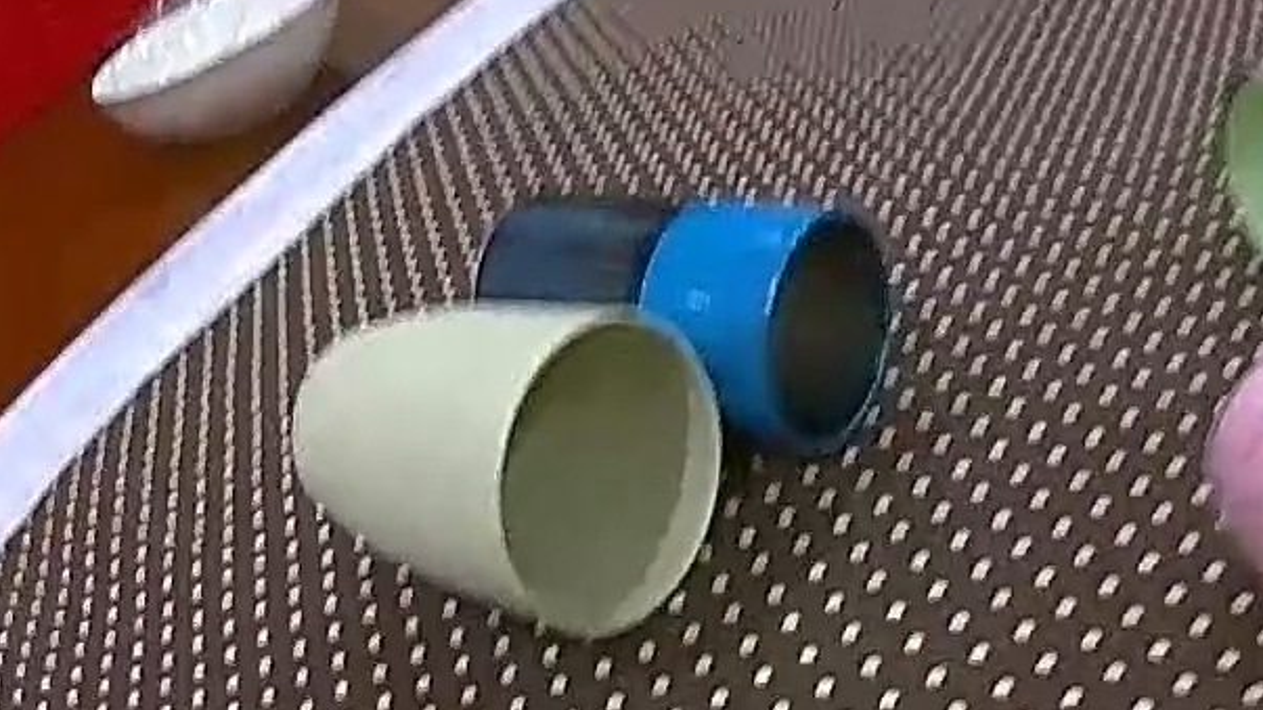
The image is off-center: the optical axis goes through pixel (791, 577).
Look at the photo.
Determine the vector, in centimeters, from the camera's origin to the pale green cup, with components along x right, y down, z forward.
(-8.7, -0.6, 29.6)
